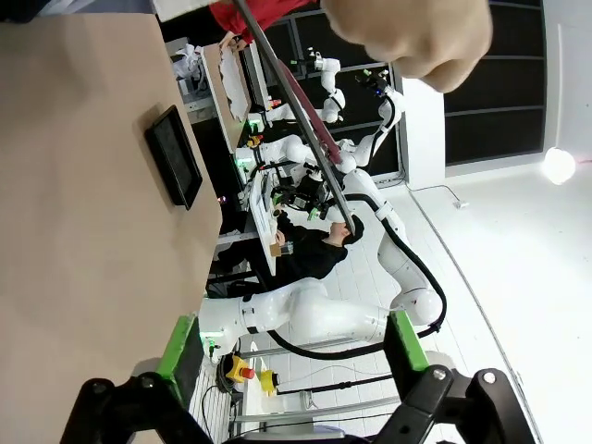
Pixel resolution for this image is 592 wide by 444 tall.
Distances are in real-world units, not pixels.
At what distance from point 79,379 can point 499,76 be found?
5709 millimetres

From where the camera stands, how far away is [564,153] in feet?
7.268

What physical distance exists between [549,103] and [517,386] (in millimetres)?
4707

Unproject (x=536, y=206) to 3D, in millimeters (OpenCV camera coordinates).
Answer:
(3430, -288, 3904)

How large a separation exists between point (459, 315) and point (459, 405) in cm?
336.6

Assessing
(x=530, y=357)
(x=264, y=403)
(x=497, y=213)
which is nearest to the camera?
(x=264, y=403)

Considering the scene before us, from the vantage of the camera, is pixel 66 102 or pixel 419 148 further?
pixel 419 148

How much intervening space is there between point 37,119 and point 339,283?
3.829 m

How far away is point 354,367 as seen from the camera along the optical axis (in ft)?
9.192

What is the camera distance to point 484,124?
4.648 m

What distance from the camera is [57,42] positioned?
306mm

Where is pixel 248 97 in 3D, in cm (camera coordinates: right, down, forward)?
(-37.0, -101.0, 247.0)

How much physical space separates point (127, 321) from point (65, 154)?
231 millimetres

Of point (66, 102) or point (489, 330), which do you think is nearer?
point (66, 102)

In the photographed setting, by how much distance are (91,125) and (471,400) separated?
493mm

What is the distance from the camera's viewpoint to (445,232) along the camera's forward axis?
13.181ft

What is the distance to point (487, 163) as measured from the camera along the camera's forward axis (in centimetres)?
501.0

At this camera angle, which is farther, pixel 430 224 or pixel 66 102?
pixel 430 224

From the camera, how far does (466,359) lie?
2546 mm

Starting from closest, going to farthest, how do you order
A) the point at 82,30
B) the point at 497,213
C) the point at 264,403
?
the point at 82,30 → the point at 264,403 → the point at 497,213

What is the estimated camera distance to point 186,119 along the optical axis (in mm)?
794

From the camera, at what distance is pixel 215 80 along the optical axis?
1.573m

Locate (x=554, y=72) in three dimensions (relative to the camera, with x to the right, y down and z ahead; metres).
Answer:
(4.182, -2.495, 3.827)
